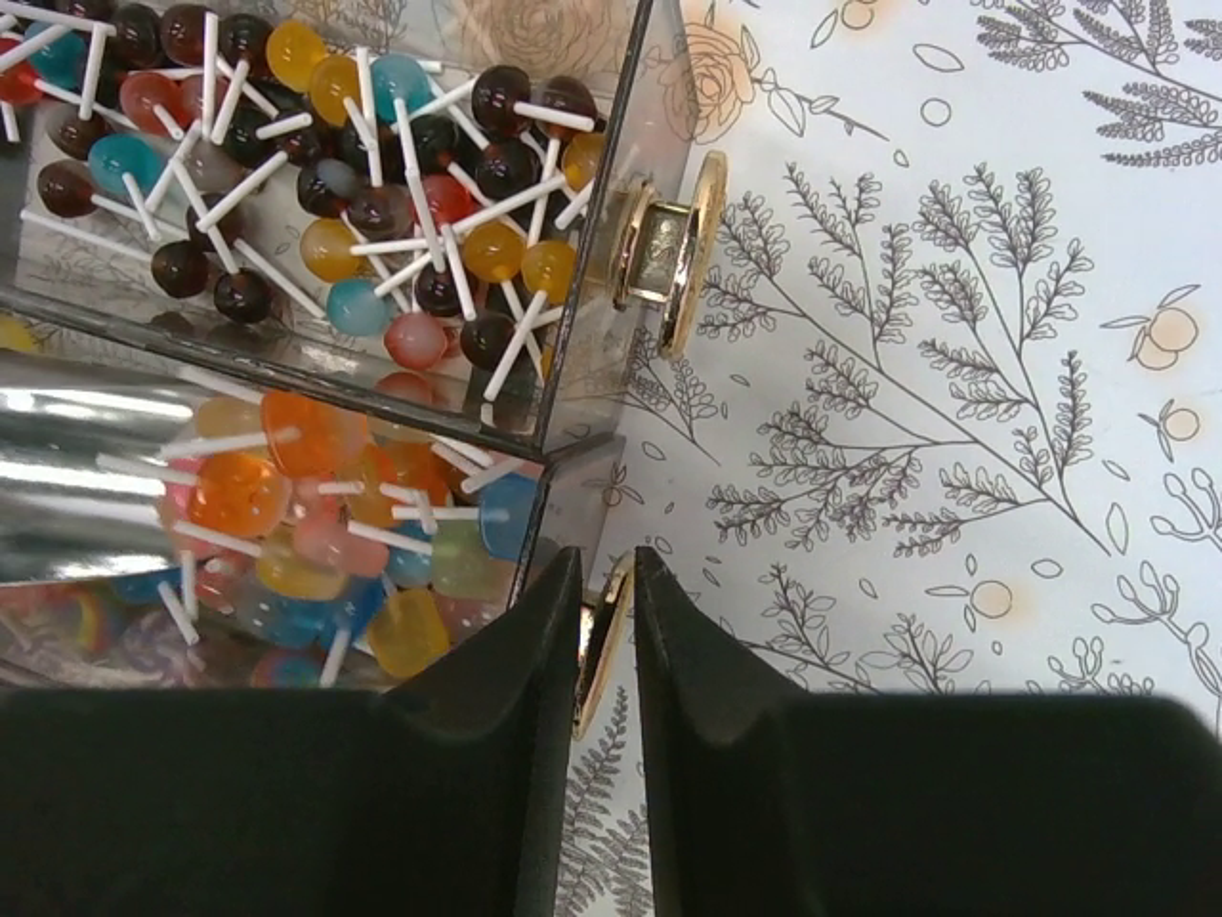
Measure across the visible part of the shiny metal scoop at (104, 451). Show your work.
Actual size ≈ 4.6 cm
Edge pixels: (104, 367), (104, 575)
Size in pixels = 575 - 367 = 208 px
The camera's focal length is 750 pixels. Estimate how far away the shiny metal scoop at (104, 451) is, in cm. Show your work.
Distance = focal length × actual size / size in pixels = 750 × 4.6 / 208 = 16.6 cm
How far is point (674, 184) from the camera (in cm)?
16.6
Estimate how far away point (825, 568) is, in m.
0.180
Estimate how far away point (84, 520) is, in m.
0.161
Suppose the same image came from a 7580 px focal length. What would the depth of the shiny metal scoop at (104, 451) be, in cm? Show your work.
Distance = focal length × actual size / size in pixels = 7580 × 4.6 / 208 = 167.6 cm
